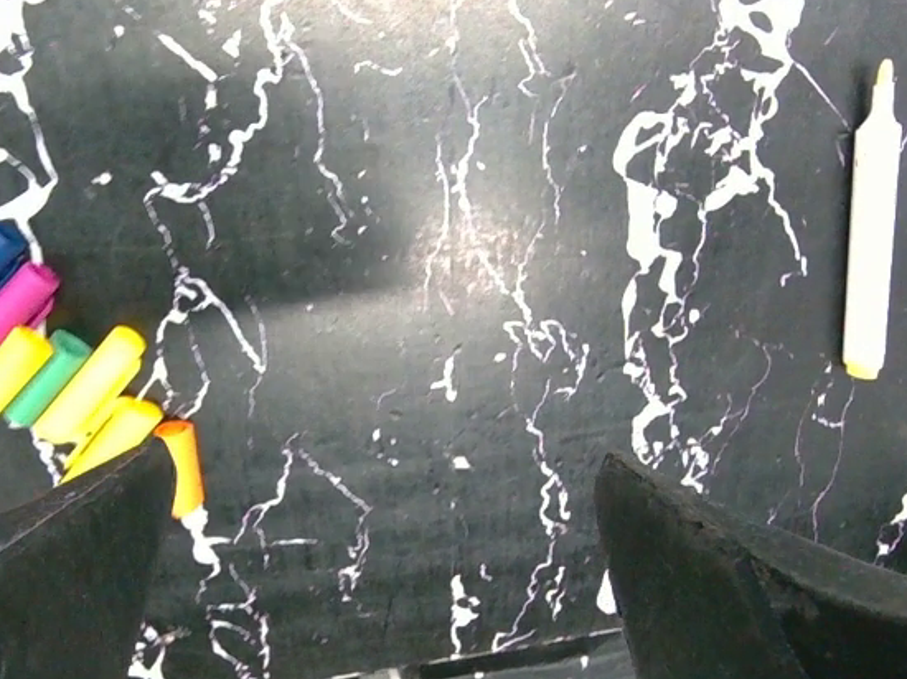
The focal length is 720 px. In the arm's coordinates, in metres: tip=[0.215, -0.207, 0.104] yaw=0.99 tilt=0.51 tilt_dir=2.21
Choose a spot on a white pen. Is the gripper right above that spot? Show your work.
White pen: at (881, 132)
Spot straight below the gripper: (334, 324)
Offset right in the image: about 0.180 m
Offset up in the image: about 0.058 m
Image right, in the arm's axes = (cos(yaw), sin(yaw)) = (cos(0.99), sin(0.99)) = (0.549, 0.836)
Image up, in the arm's axes = (-sin(yaw), cos(yaw)) = (-0.836, 0.549)
Move = offset right * image right + offset up * image up = 0.180 * (0.549, 0.836) + 0.058 * (-0.836, 0.549) = (0.050, 0.182) m
New position = tip + move = (0.215, -0.207) + (0.050, 0.182) = (0.265, -0.025) m
Length of the move = sqrt(0.050^2 + 0.182^2) = 0.189 m
Lined up (within 0.02 m)? 0.189 >= 0.02, so no
